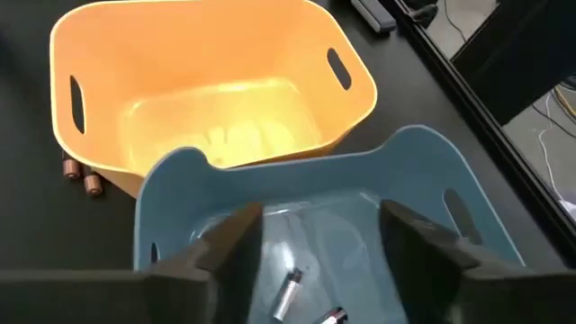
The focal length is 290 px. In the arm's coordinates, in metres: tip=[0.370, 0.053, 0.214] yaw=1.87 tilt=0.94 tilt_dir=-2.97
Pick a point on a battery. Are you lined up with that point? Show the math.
Battery: pixel (291, 286)
Spot straight below the gripper: (264, 299)
Gap right in the image ≈ 0.027 m
Gap up in the image ≈ 0.012 m
Image right, in the arm's axes = (cos(yaw), sin(yaw)) = (cos(1.87), sin(1.87)) = (-0.295, 0.956)
Image up, in the arm's axes = (-sin(yaw), cos(yaw)) = (-0.956, -0.295)
Move = gap right * image right + gap up * image up = 0.027 * (-0.295, 0.956) + 0.012 * (-0.956, -0.295) = (-0.019, 0.022) m
Target = tip + move = (0.370, 0.053) + (-0.019, 0.022) = (0.351, 0.075) m
Length of the move = sqrt((-0.019)^2 + 0.022^2) = 0.029 m
Lined up (within 0.02 m)? 0.029 >= 0.02, so no
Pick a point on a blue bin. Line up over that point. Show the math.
Blue bin: pixel (320, 193)
Spot straight below the gripper: (264, 299)
Gap right in the image ≈ 0.061 m
Gap up in the image ≈ 0.116 m
Image right, in the arm's axes = (cos(yaw), sin(yaw)) = (cos(1.87), sin(1.87)) = (-0.295, 0.956)
Image up, in the arm's axes = (-sin(yaw), cos(yaw)) = (-0.956, -0.295)
Move = gap right * image right + gap up * image up = 0.061 * (-0.295, 0.956) + 0.116 * (-0.956, -0.295) = (-0.129, 0.024) m
Target = tip + move = (0.370, 0.053) + (-0.129, 0.024) = (0.241, 0.077) m
Length of the move = sqrt((-0.129)^2 + 0.024^2) = 0.131 m
Lined up already (within 0.02 m)? 0.131 >= 0.02, so no
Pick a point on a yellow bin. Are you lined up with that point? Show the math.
Yellow bin: pixel (232, 77)
Spot straight below the gripper: (264, 299)
Gap right in the image ≈ -0.061 m
Gap up in the image ≈ 0.283 m
Image right, in the arm's axes = (cos(yaw), sin(yaw)) = (cos(1.87), sin(1.87)) = (-0.295, 0.956)
Image up, in the arm's axes = (-sin(yaw), cos(yaw)) = (-0.956, -0.295)
Move = gap right * image right + gap up * image up = -0.061 * (-0.295, 0.956) + 0.283 * (-0.956, -0.295) = (-0.253, -0.142) m
Target = tip + move = (0.370, 0.053) + (-0.253, -0.142) = (0.117, -0.089) m
Length of the move = sqrt((-0.253)^2 + (-0.142)^2) = 0.290 m
Lined up (within 0.02 m)? 0.290 >= 0.02, so no
